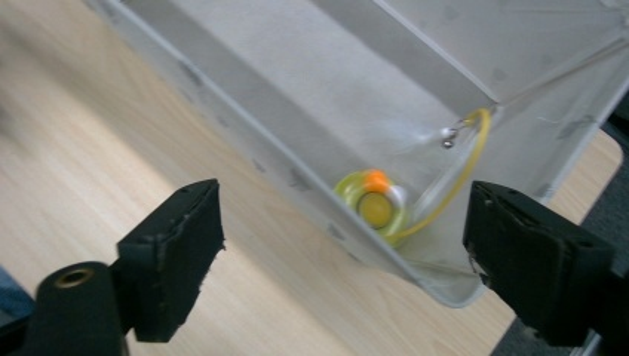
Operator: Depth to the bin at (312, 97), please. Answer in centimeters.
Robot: It's roughly 40.0 cm from the lens.
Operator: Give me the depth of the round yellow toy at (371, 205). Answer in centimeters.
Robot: Estimated at 34.2 cm.
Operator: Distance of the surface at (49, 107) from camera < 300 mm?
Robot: Nope
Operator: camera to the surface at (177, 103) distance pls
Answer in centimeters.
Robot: Looks like 39.5 cm.
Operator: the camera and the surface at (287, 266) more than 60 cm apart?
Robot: Nope
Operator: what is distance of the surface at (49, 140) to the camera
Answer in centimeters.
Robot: I'd estimate 38.3 cm.
